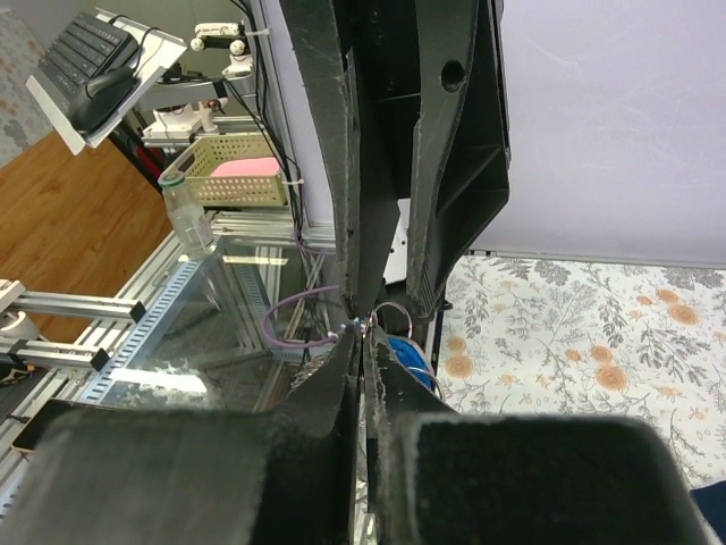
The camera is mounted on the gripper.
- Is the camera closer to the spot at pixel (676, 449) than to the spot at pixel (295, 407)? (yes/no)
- No
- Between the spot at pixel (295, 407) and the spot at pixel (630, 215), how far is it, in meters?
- 0.847 m
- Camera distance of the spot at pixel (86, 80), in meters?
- 0.592 m
